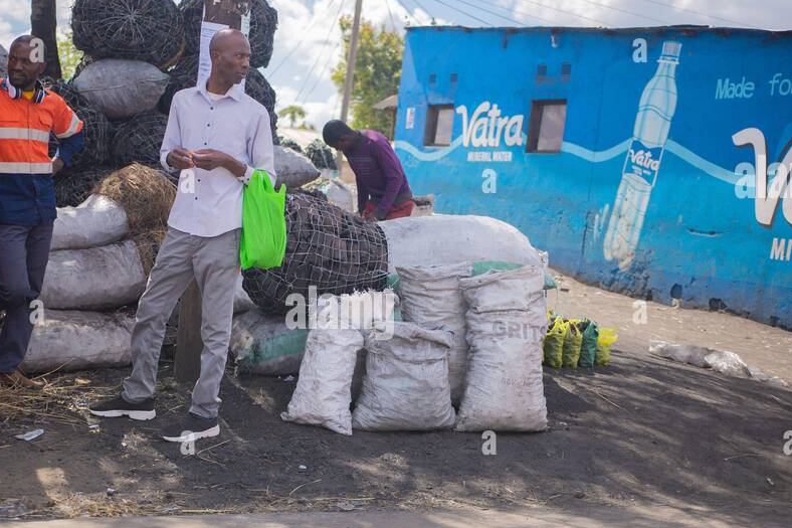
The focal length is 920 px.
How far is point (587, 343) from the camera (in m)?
7.242
